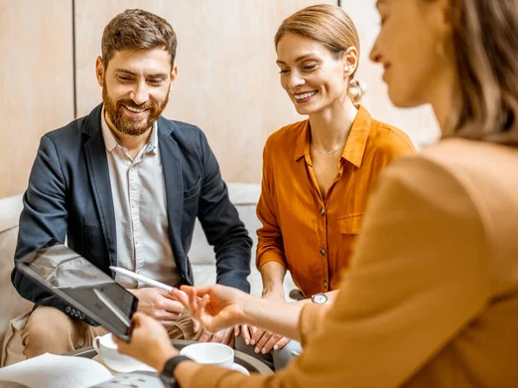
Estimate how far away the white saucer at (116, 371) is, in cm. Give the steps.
Edges: (91, 359), (156, 371)
True span ≈ 13.2 cm
Span in pixels = sqrt((156 - 91)^2 + (371 - 359)^2) = 66 px
Focal length ≈ 600 px
Depth = focal length * true span / span in pixels = 600 * 13.2 / 66 = 120.0 cm
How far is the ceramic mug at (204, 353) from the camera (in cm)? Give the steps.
Edges: (180, 349), (234, 358)
True span ≈ 10.7 cm
Span in pixels = sqrt((234 - 180)^2 + (358 - 349)^2) = 55 px
Depth = focal length * true span / span in pixels = 600 * 10.7 / 55 = 116.7 cm
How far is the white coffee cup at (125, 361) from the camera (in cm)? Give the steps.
Edges: (105, 334), (151, 371)
True span ≈ 11.9 cm
Span in pixels = sqrt((151 - 105)^2 + (371 - 334)^2) = 59 px
Depth = focal length * true span / span in pixels = 600 * 11.9 / 59 = 121.0 cm
